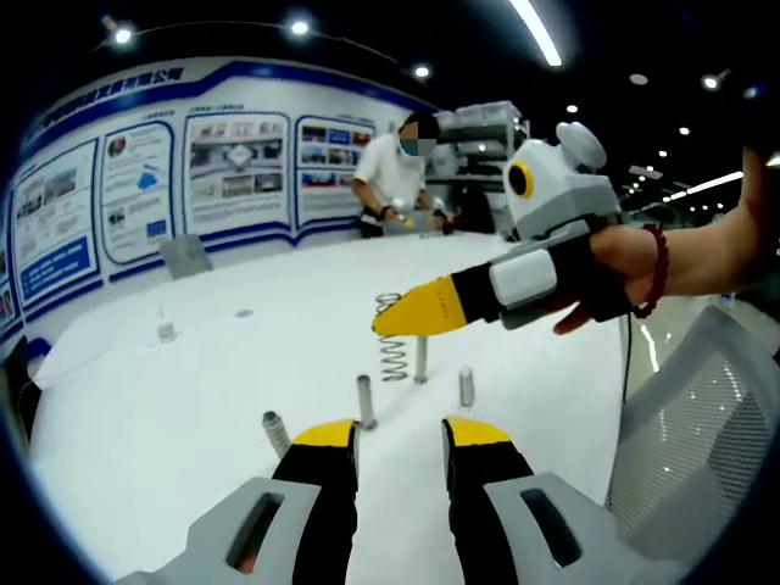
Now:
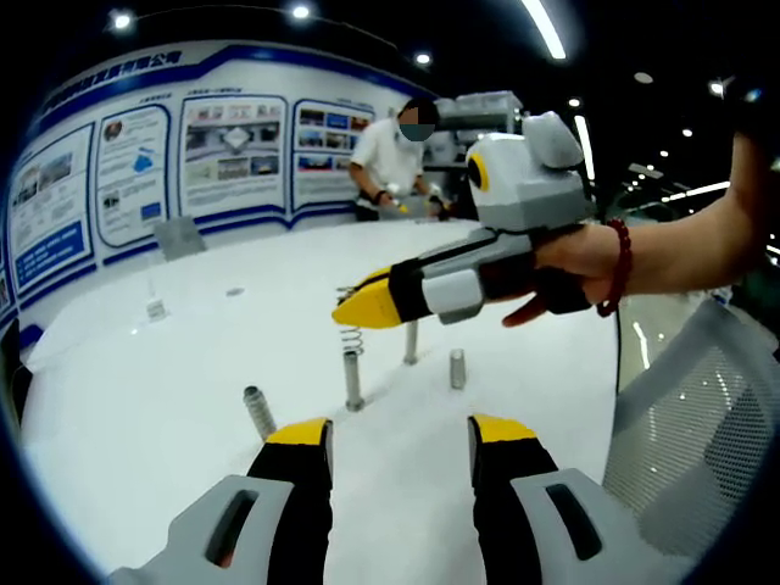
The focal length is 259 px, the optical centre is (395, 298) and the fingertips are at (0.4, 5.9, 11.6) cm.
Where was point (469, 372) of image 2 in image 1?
[478, 389]
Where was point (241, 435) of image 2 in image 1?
[259, 458]
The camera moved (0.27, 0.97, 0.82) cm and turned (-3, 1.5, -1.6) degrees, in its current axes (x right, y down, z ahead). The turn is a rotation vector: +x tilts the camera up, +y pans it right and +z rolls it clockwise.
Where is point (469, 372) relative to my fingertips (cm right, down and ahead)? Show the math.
In image 1: (478, 389)
Lens distortion: small
With the camera's turn undone = (478, 389) rotated by (3, -1.5, 1.6) degrees = (467, 376)
Disparity in y = 376 - 372 = 4 px, too small to triangulate
Estimated depth ≈ 26.4 cm
Right of the camera ≈ 8.0 cm
Down from the camera ≈ 8.0 cm
From the fingertips = (right, down, depth) - fingertips = (8.0, 8.0, 26.4) - (0.4, 5.9, 11.6) = (7.6, 2.1, 14.8) cm
Between the fingers? no
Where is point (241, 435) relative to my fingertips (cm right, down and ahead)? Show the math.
In image 1: (259, 458)
Lens distortion: too large to triangulate
Estimated depth ≈ 16.8 cm
Right of the camera ≈ -13.0 cm
Down from the camera ≈ 11.6 cm
From the fingertips = (right, down, depth) - fingertips = (-13.0, 11.6, 16.8) - (0.4, 5.9, 11.6) = (-13.4, 5.7, 5.2) cm
Between the fingers? no
